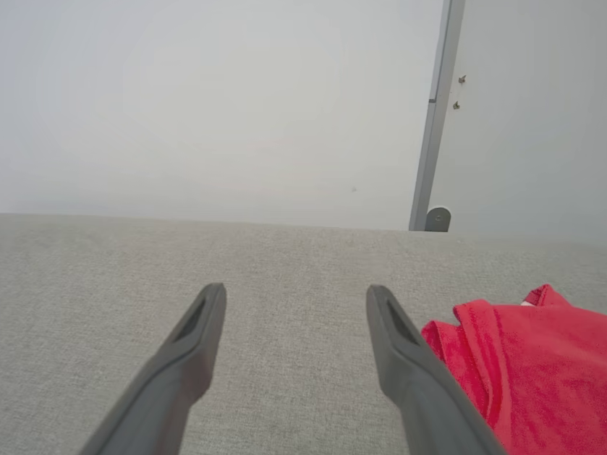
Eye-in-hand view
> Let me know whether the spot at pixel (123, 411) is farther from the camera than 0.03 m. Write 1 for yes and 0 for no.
1
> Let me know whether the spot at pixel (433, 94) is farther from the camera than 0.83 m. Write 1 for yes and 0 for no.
0
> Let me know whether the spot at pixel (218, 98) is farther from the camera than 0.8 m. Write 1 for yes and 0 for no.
0
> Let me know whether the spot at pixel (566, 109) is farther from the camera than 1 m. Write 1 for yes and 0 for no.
0
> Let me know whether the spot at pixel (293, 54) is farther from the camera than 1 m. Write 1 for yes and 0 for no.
0
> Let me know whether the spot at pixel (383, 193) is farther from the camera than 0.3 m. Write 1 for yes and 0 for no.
1
